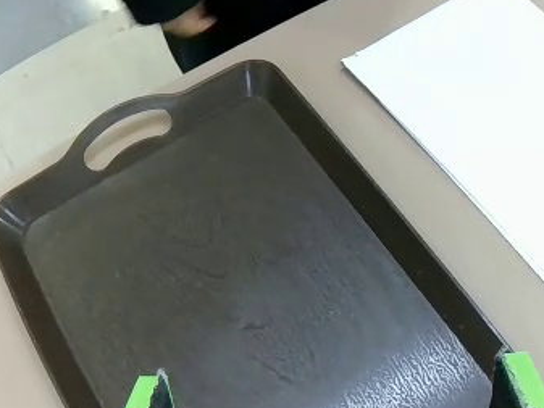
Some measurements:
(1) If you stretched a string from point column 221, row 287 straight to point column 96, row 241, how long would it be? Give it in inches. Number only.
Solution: 4.5
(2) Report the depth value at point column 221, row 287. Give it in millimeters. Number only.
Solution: 448
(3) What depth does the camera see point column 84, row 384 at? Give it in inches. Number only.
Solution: 16.4
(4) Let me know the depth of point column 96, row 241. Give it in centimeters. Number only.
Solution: 46.9
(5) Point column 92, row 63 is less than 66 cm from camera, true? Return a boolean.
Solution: false
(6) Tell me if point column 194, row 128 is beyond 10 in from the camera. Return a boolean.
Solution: true
